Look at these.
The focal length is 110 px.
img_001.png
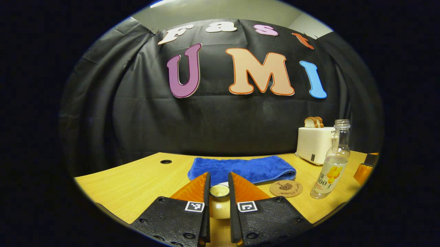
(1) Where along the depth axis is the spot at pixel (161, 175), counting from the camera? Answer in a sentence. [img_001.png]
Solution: In camera coordinates, the spot at pixel (161, 175) has a depth of 28.8 cm.
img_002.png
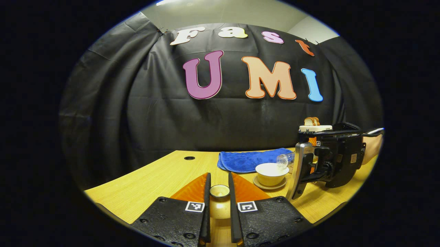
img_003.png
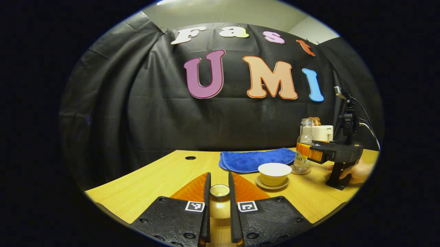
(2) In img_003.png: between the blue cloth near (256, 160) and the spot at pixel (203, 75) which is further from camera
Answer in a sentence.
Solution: Of the blue cloth near (256, 160) and the spot at pixel (203, 75), the more distant from the viewpoint is the spot at pixel (203, 75).
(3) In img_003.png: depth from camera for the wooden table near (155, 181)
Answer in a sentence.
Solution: The camera sees the wooden table near (155, 181) at a depth of 23.6 cm.
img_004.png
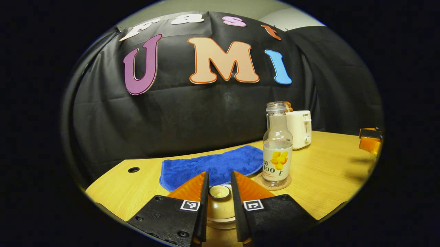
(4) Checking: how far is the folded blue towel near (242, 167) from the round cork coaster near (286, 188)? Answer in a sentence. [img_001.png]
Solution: The actual distance between the folded blue towel near (242, 167) and the round cork coaster near (286, 188) is close to 15.8 cm.
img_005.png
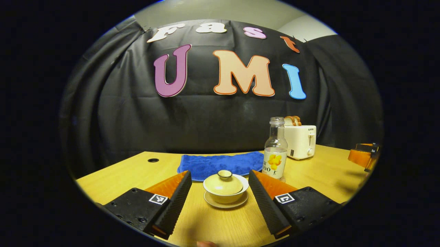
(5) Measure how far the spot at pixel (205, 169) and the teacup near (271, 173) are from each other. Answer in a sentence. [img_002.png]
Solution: Measured point to point, the spot at pixel (205, 169) and the teacup near (271, 173) are 24.3 cm apart.
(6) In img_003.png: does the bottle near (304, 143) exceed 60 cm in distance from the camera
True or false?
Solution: False
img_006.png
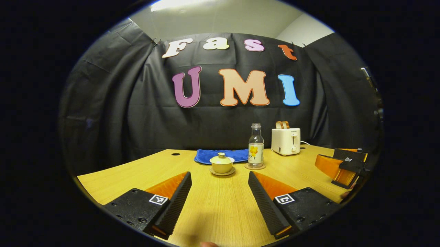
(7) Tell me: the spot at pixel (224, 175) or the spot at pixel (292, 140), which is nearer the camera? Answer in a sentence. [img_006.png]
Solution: Comparing the spot at pixel (224, 175) and the spot at pixel (292, 140), the smaller distance from the camera belongs to the spot at pixel (224, 175).
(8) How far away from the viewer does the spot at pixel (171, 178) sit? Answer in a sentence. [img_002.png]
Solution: The camera sees the spot at pixel (171, 178) at a depth of 27.7 cm.
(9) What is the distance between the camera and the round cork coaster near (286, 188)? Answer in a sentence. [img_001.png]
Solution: The round cork coaster near (286, 188) appears at a camera distance of 19.7 cm.
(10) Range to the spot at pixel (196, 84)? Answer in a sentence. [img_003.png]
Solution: The scene depth at the spot at pixel (196, 84) is 59.9 cm.
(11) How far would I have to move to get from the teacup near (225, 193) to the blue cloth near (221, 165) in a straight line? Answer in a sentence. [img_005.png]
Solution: The Euclidean distance from the teacup near (225, 193) to the blue cloth near (221, 165) measures 19.5 cm.
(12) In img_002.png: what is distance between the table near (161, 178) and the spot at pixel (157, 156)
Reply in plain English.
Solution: Straight-line distance, the table near (161, 178) to the spot at pixel (157, 156): 40.5 cm.
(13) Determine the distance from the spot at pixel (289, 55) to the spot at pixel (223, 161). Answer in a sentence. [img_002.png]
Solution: A string stretched from the spot at pixel (289, 55) to the spot at pixel (223, 161) would measure 93.3 cm.
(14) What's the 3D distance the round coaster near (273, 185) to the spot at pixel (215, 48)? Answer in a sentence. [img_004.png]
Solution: The segment joining the round coaster near (273, 185) and the spot at pixel (215, 48) has a length of 62.7 cm.
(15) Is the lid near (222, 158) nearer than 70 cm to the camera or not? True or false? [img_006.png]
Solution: True
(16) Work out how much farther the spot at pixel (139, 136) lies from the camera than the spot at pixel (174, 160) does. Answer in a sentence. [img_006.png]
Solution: Behind the spot at pixel (174, 160), at a greater camera distance, sits the spot at pixel (139, 136), by 16.1 cm.
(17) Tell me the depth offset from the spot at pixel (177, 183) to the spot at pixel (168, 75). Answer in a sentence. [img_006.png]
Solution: The range offset of the spot at pixel (168, 75) beyond the spot at pixel (177, 183) is 65.0 cm.
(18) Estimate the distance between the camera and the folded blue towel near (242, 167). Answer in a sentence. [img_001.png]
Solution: The folded blue towel near (242, 167) is at a depth of 31.9 cm.
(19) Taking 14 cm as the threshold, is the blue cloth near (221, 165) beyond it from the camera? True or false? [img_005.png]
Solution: True
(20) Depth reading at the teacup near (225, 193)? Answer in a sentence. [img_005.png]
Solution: Relative to the camera, the teacup near (225, 193) sits at a depth of 15.0 cm.
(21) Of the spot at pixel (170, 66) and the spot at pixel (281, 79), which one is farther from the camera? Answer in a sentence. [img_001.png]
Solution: Out of the spot at pixel (281, 79) and the spot at pixel (170, 66), the one further from the camera is the spot at pixel (170, 66).
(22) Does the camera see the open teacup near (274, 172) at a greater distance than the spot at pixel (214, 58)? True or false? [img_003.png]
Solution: False
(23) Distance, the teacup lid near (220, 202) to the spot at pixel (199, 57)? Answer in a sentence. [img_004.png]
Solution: Taking depth into account, the teacup lid near (220, 202) and the spot at pixel (199, 57) are 53.5 cm apart.
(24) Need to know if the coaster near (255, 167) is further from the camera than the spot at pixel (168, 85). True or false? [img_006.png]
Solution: False
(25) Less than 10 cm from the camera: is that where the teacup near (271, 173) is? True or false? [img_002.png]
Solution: False
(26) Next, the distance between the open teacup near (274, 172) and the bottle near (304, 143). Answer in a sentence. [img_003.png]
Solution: The open teacup near (274, 172) and the bottle near (304, 143) sit about 14.4 cm from each other.
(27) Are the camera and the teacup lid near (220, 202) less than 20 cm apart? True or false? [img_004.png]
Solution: True
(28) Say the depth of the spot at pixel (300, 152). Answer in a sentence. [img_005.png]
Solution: The spot at pixel (300, 152) is at a depth of 35.4 cm.
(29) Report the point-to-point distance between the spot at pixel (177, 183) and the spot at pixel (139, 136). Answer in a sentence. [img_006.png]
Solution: Taking depth into account, the spot at pixel (177, 183) and the spot at pixel (139, 136) are 78.9 cm apart.
